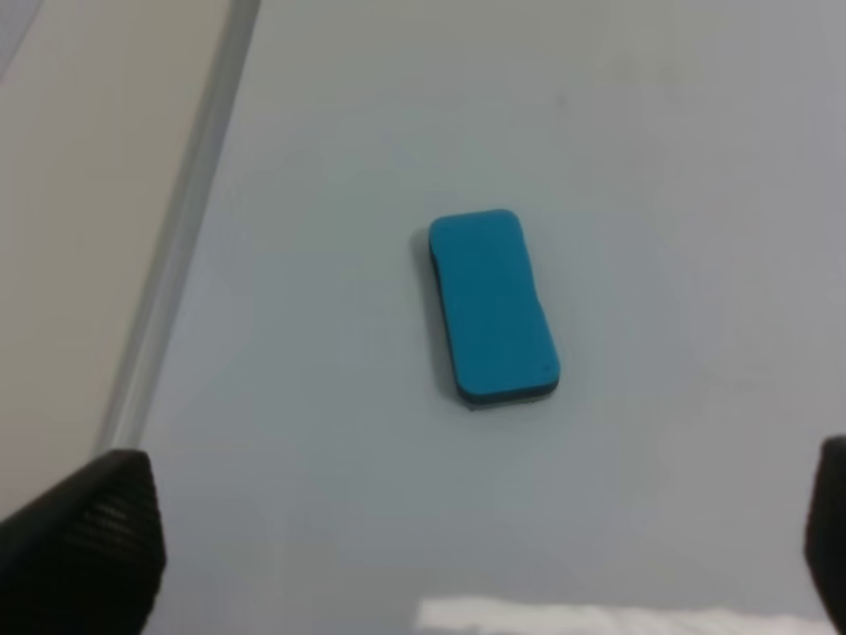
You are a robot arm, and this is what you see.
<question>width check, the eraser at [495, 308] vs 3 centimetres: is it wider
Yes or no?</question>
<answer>Yes.</answer>
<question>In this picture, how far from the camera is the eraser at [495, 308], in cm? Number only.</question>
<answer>37.3</answer>
